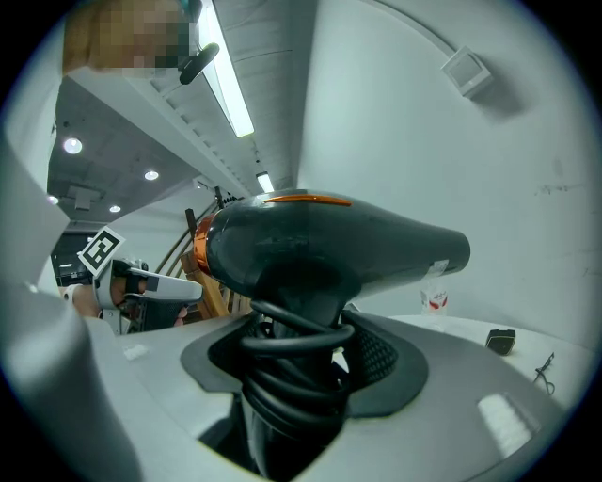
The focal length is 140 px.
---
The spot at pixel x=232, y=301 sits 1.5 m from the camera.
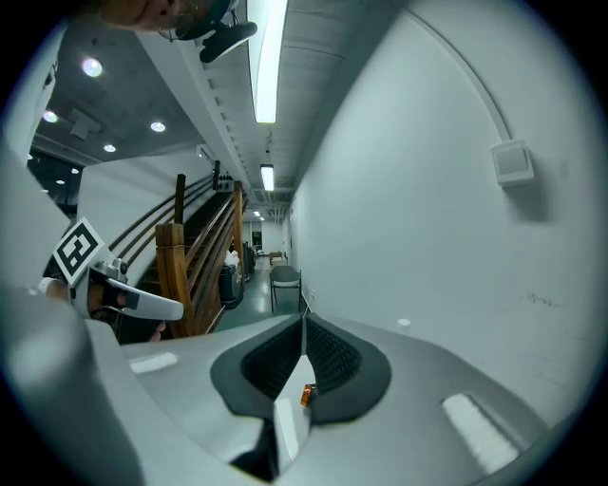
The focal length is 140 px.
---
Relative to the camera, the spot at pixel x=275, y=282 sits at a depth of 2.3 m.
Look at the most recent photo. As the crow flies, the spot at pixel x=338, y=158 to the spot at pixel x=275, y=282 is 1.9 m.
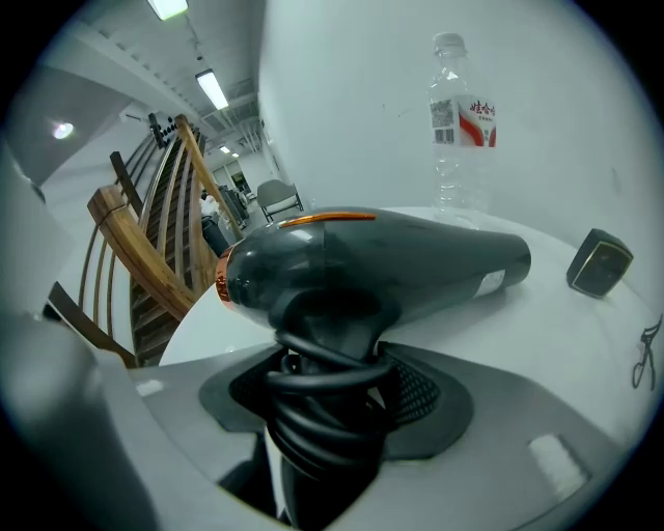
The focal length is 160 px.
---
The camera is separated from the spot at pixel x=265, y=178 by 4.0 m.
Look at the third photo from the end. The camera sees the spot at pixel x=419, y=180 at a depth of 0.4 m.
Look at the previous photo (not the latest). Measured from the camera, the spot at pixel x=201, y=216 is 3.5 m away.
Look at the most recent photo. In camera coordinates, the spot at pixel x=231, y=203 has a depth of 3.0 m.
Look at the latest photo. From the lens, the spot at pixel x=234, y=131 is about 3.0 m away.
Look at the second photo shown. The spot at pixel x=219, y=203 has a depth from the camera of 4.3 m.
